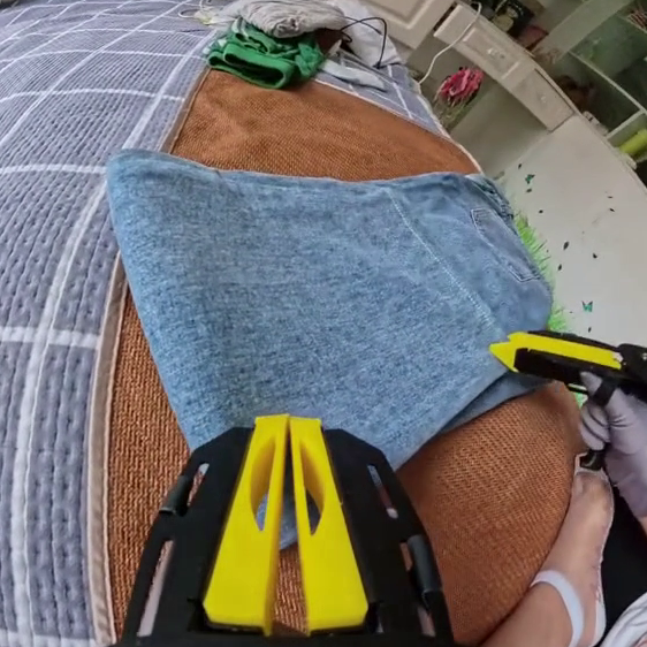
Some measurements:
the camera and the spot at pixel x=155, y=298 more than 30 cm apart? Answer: Yes
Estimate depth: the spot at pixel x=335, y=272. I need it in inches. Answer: About 22.1 in from the camera.
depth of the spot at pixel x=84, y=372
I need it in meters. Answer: That's 0.318 m.
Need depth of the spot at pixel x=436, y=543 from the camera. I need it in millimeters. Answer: The spot at pixel x=436, y=543 sits about 406 mm away.
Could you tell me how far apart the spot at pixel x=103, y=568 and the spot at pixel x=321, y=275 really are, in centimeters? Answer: Best guess: 50.7 cm.
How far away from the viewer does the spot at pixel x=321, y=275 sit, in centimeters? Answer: It's about 54.4 cm away.
